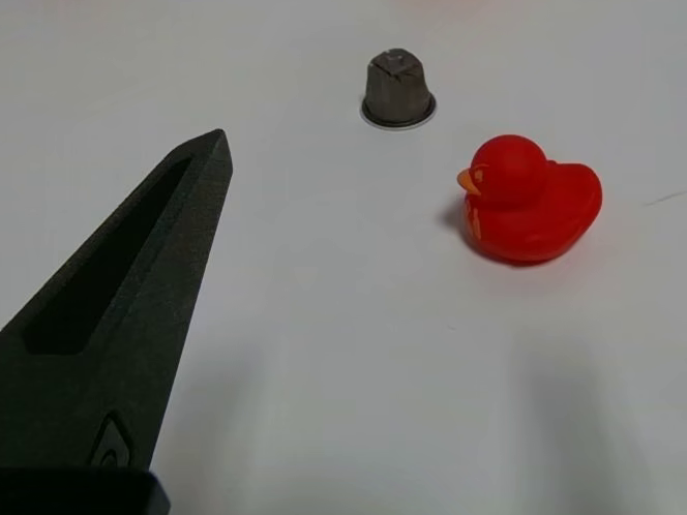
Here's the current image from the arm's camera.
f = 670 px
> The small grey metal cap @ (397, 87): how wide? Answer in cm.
Around 3.2 cm
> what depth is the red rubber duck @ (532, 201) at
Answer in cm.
Around 24.5 cm
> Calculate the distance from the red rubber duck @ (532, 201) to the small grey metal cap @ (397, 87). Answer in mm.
Around 93 mm
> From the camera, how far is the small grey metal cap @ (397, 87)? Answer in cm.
Around 30.5 cm
